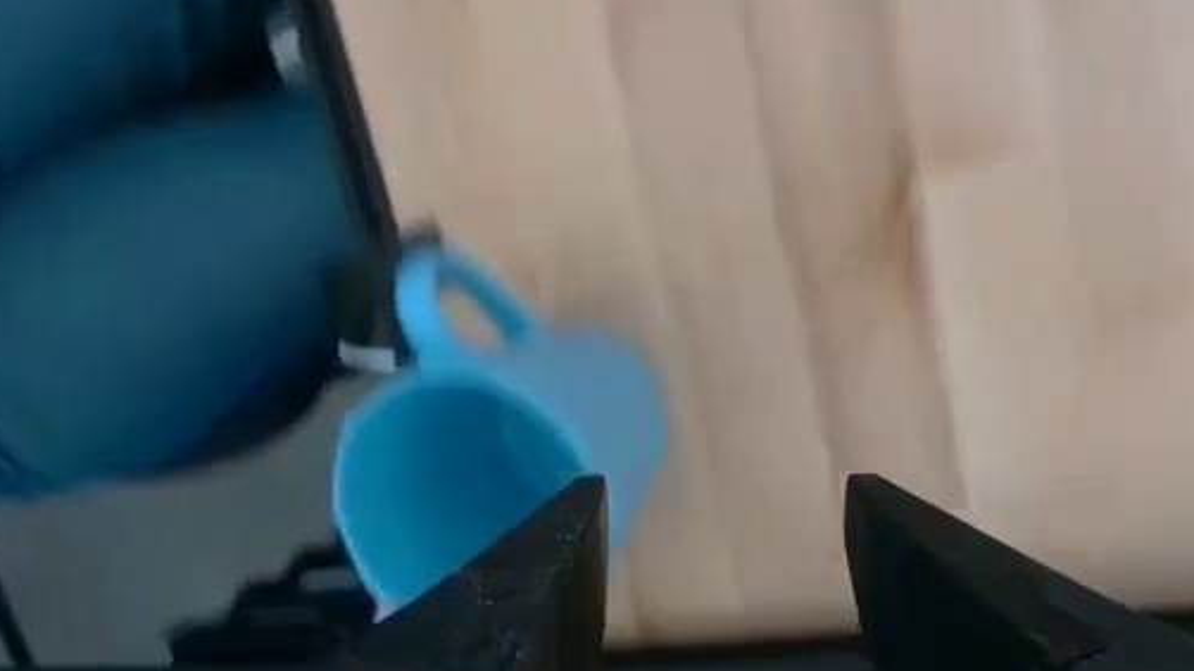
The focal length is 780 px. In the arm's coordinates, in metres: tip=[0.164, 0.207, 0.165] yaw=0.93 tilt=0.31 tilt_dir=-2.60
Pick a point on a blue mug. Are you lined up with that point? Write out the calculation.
Blue mug: at (533, 412)
Going straight down, the gripper lands at: (834, 305)
Error right in the image ≈ -0.068 m
Error up in the image ≈ -0.016 m
Image right, in the arm's axes = (cos(yaw), sin(yaw)) = (cos(0.93), sin(0.93)) = (0.598, 0.802)
Image up, in the arm's axes = (-sin(yaw), cos(yaw)) = (-0.802, 0.598)
Move = error right · image right + error up · image up = -0.068 · (0.598, 0.802) + (-0.016) · (-0.802, 0.598) = (-0.028, -0.064) m
New position = tip + move = (0.164, 0.207) + (-0.028, -0.064) = (0.136, 0.143) m
Length of the move = √((-0.028)² + (-0.064)²) = 0.070 m
Lined up (within 0.02 m)? 0.070 ≥ 0.02, so no
